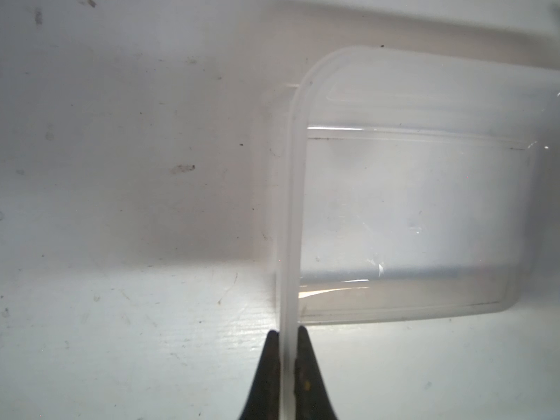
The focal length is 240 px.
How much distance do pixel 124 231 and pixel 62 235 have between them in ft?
0.10

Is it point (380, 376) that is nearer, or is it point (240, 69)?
point (240, 69)

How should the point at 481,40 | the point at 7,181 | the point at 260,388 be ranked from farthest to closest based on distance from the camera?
the point at 481,40, the point at 7,181, the point at 260,388

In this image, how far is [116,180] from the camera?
0.13m

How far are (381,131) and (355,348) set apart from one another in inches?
5.19

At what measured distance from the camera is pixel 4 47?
0.11m

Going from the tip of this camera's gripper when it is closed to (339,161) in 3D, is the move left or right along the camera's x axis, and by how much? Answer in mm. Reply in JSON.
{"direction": "right", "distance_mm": 36}

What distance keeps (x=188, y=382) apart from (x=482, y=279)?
0.668 feet

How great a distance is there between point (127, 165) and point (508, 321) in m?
0.27

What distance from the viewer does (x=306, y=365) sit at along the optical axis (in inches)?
2.92

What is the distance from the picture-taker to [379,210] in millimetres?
148

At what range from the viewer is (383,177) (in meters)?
0.15

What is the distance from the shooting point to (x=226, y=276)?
141 mm

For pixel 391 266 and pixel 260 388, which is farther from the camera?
pixel 391 266

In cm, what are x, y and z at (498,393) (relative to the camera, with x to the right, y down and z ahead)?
(16.3, 12.8, 17.6)

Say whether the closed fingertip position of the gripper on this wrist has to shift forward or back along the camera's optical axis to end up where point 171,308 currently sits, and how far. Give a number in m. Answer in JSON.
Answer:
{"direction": "forward", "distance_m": 0.042}

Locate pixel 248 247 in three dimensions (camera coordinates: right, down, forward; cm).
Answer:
(-1.9, 2.1, 14.1)

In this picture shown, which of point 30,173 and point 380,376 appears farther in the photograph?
point 380,376

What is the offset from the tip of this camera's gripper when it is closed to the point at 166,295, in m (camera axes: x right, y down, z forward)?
(-0.066, -0.003, 0.041)

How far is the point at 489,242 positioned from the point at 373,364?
11.1 centimetres

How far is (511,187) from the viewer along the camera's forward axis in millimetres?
158

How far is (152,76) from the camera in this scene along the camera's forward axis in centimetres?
12.4

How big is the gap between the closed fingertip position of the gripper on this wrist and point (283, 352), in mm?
10

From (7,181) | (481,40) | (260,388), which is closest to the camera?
(260,388)

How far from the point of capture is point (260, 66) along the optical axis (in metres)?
0.13

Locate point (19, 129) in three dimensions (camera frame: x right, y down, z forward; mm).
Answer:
(-132, -38, 119)

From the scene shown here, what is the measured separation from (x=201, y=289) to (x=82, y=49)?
0.439ft
